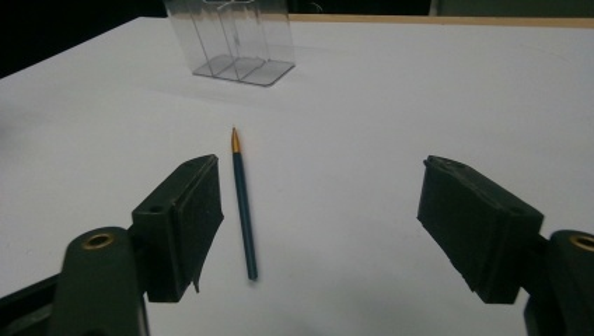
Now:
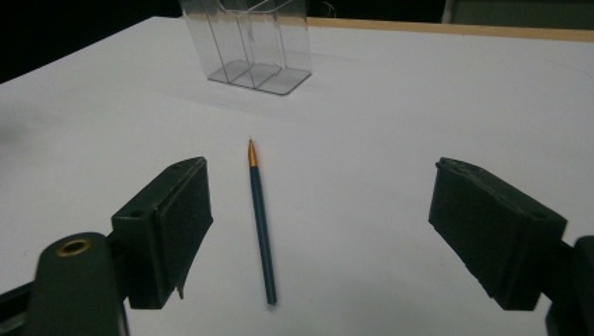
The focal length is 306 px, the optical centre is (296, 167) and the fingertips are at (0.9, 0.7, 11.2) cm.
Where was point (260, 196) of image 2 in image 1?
[243, 183]
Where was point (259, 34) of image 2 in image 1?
[242, 30]
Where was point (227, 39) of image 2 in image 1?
[211, 36]
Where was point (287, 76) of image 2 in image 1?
[271, 68]
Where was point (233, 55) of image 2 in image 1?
[217, 50]
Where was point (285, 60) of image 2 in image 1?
[268, 54]
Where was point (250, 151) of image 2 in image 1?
[233, 139]
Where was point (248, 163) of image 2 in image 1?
[231, 150]
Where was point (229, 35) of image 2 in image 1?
[213, 32]
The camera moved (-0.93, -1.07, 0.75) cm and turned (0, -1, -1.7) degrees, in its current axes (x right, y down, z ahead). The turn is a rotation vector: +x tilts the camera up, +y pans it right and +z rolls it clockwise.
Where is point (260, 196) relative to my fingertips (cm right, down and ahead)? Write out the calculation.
Match in image 1: (243, 183)
Lens distortion: small
Without the rotation = (243, 183) rotated by (0, 1, 1.7) degrees = (248, 181)
Parallax in y = 181 − 196 = -15 px
Pixels from centre = 181 − 167 = 14 px
Depth = (focal length × move down − pixels from centre × move ahead) ÷ parallax = (306 × (-1.07) − 14 × 0.75) ÷ (-15) = (-327.42 − 10.5) ÷ (-15) = -337.92 ÷ (-15) = 22.5 cm
Right of the camera = (x − centre x) × depth ÷ focal length = (260 − 296) × 22.5 ÷ 306 = -2.6 cm
Down from the camera = (y − centre y) × depth ÷ focal length = (196 − 167) × 22.5 ÷ 306 = 2.1 cm
From the fingertips = (right, down, depth) − fingertips = (-2.6, 2.1, 22.5) − (0.9, 0.7, 11.2) = (-3.5, 1.4, 11.3) cm
Between the fingers? no
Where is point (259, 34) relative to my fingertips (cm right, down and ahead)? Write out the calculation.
Match in image 1: (242, 30)
Lens distortion: small
Without the rotation = (242, 30) rotated by (0, 1, 1.7) degrees = (252, 29)
Parallax in x = 252 − 259 = -7 px, too small to triangulate
Estimated depth ≈ 28.7 cm
Right of the camera = (x − centre x) × depth ÷ focal length = (259 − 296) × 28.7 ÷ 306 = -3.5 cm
Down from the camera = (y − centre y) × depth ÷ focal length = (34 − 167) × 28.7 ÷ 306 = -12.5 cm
From the fingertips = (right, down, depth) − fingertips = (-3.5, -12.5, 28.7) − (0.9, 0.7, 11.2) = (-4.4, -13.2, 17.5) cm
Between the fingers? no
